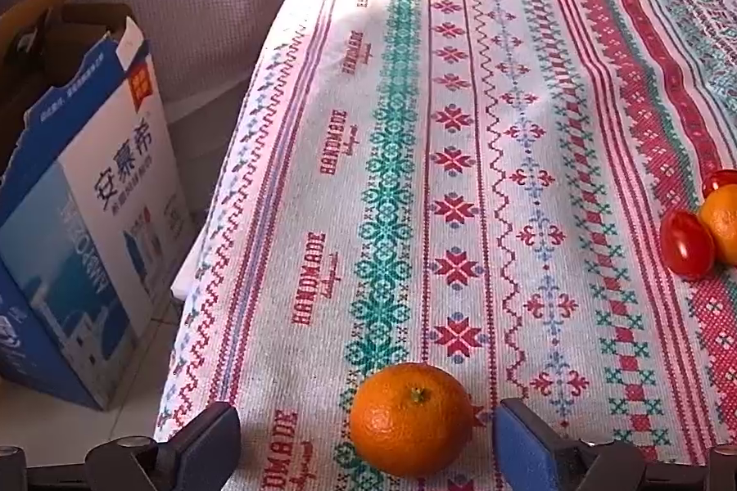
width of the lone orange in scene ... 30 millimeters
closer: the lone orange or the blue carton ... The lone orange
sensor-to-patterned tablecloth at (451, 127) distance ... 257 millimeters
